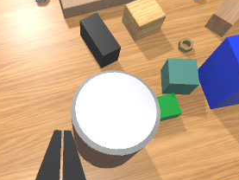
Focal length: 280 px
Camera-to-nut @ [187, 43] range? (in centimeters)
39.2
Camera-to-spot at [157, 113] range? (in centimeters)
23.6
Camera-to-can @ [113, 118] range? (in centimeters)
22.9
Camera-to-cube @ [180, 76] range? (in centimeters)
33.9
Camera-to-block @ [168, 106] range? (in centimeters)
33.8
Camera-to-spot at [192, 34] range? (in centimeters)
40.2
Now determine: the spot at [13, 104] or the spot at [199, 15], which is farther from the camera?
spot at [199, 15]
